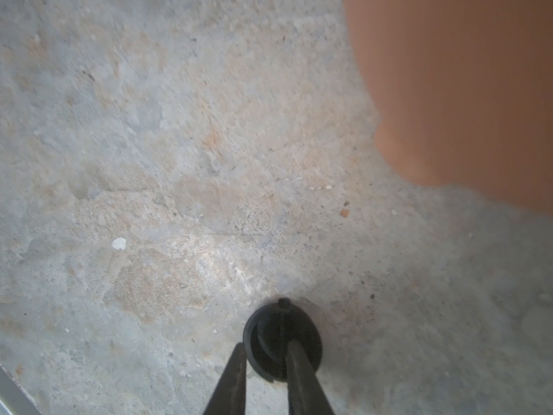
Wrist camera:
What's the distance from my viewpoint to the small black round plastic plug located at (283, 331)? A rough figure will do.

10 centimeters

Need the farther of the spot at pixel (275, 264) and the spot at pixel (36, 391) from the camera.

the spot at pixel (36, 391)

At what distance from the camera does the spot at pixel (514, 266) appear? A rough figure will do.

9 centimeters

What distance is the spot at pixel (319, 247) from the camera at? A rough figure will do.

10 centimeters

Camera-wise, the spot at pixel (395, 173) or the spot at pixel (174, 299), which is closer?

the spot at pixel (395, 173)

What distance is the spot at pixel (213, 187) from the camera at? A rough figure will do.

11 centimeters

